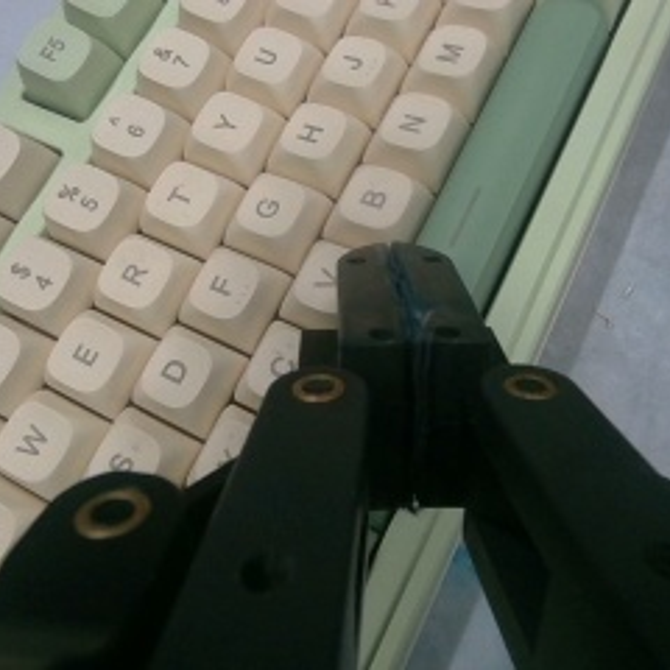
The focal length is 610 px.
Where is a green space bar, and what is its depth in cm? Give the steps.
Pixel: (481, 207)
Edges: (476, 126), (551, 163)
Size in pixels = sqrt((551 - 476)^2 + (163 - 126)^2) = 84 px
Actual size ≈ 1.7 cm
Distance = focal length * actual size / size in pixels = 610 * 1.7 / 84 = 12.3 cm
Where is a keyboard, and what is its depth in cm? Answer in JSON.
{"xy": [210, 140], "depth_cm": 12.8}
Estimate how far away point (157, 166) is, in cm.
13.1
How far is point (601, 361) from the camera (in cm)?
13.1
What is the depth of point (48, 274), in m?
0.12
